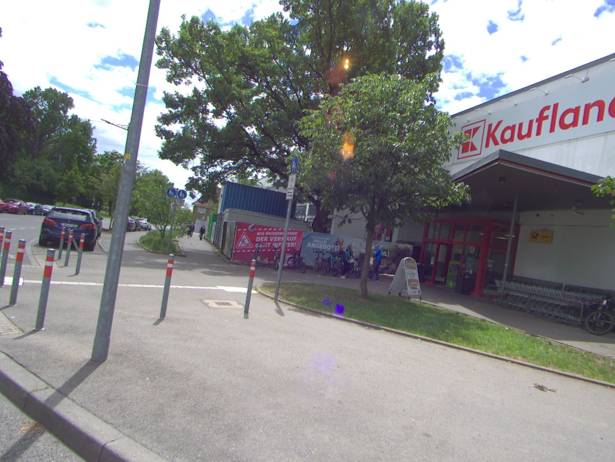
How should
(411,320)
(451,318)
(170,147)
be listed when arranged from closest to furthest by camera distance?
(411,320)
(451,318)
(170,147)

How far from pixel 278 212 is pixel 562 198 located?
880 inches

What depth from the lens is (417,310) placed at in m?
9.99

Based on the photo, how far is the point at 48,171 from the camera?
182 feet

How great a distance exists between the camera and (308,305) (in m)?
8.74

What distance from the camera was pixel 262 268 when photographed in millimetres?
18431

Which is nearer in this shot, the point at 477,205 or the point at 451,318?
the point at 451,318

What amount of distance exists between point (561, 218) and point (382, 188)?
454 inches

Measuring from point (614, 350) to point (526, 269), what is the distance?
9.97 m

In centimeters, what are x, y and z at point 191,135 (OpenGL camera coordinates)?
(-676, 534, -2268)

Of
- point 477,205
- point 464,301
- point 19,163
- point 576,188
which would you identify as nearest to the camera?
point 576,188

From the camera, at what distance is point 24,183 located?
50786 mm

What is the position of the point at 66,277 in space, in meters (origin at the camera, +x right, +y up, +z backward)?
(-5.43, -1.00, -8.84)

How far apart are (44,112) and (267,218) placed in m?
55.7

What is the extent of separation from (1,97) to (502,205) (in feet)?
171

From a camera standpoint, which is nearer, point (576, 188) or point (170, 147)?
point (576, 188)

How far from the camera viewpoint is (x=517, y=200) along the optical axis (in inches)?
566

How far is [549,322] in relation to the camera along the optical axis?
11.6m

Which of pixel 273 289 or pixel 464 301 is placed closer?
pixel 273 289

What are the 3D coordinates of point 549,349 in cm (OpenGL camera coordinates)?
(448, -212, -676)

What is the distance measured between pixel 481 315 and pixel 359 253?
10461 mm

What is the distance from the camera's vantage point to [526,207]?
17.0m

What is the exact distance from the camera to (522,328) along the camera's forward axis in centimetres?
939
